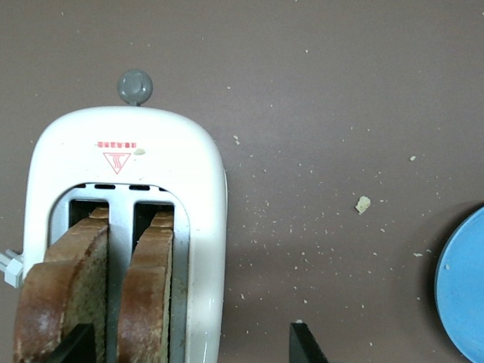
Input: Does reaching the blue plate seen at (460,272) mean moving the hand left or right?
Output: right
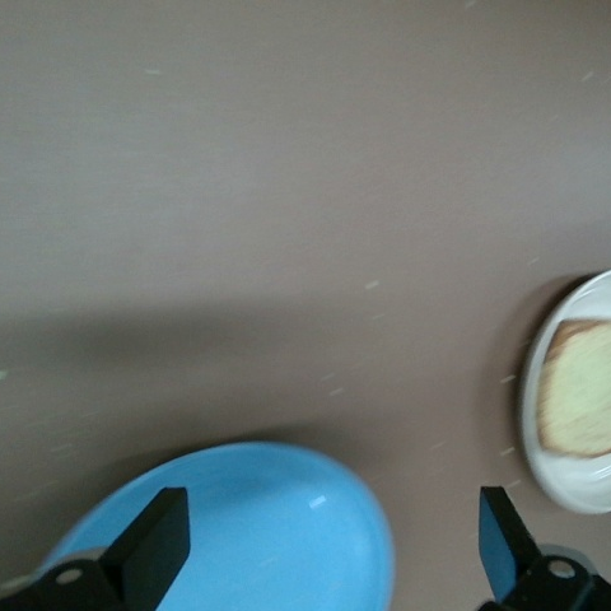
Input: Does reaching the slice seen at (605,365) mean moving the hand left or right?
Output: right
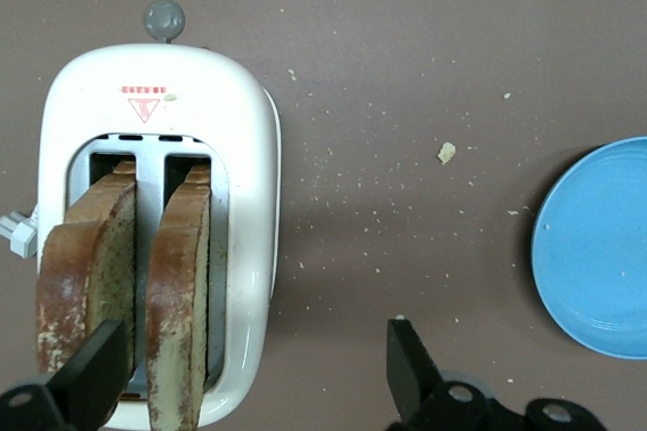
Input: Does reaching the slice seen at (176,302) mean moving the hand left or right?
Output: left
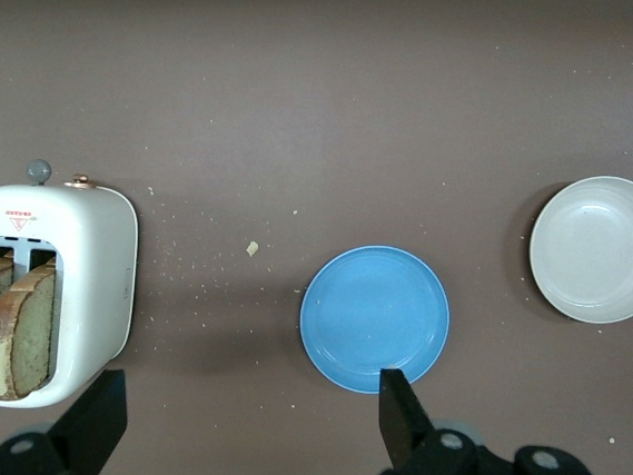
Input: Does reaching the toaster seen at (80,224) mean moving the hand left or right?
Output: left
